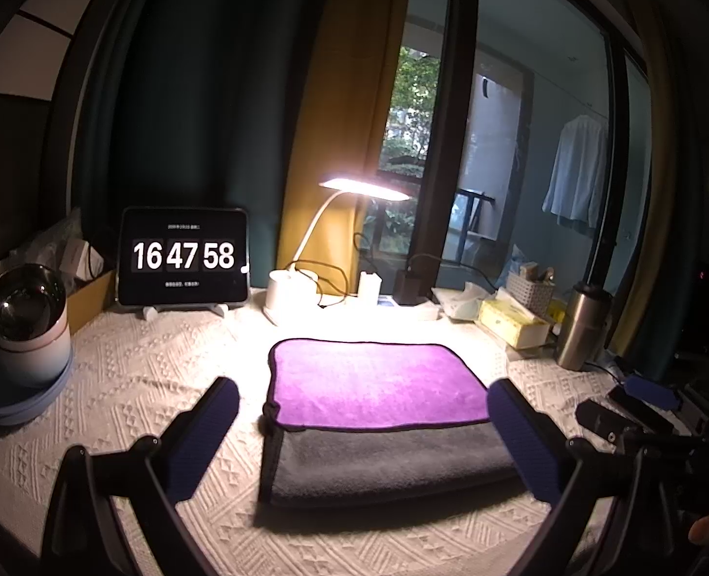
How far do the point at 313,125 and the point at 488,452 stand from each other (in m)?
0.550

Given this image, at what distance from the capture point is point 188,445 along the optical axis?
2.78 inches

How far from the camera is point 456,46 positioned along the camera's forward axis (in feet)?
1.837

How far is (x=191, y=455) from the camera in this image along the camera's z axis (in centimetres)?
7.1

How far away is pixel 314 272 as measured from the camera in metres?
0.596

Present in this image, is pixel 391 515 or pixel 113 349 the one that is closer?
pixel 391 515

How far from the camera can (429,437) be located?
0.925 feet

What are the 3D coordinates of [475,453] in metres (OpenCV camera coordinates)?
(0.123, 0.167, 0.252)

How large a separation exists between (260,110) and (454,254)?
2347 mm

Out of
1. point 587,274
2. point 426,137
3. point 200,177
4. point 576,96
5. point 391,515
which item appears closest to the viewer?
point 391,515

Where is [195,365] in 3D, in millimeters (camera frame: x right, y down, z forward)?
(-207, 100, 340)

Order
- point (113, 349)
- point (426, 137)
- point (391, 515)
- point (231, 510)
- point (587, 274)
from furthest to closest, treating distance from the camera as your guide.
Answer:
point (587, 274) → point (426, 137) → point (113, 349) → point (391, 515) → point (231, 510)

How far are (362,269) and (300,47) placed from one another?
1.568 ft

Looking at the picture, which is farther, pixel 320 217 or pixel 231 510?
pixel 320 217

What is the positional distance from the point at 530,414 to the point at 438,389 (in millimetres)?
321

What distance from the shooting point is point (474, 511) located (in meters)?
0.198

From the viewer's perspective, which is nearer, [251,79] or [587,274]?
[251,79]

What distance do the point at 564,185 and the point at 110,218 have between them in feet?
7.552

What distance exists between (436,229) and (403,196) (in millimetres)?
323

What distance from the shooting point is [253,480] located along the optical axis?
209mm

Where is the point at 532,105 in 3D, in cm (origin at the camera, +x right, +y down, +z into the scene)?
(150.5, -157.9, 186.3)

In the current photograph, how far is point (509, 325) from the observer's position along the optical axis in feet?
1.622

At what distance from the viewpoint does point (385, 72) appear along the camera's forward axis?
0.443 m
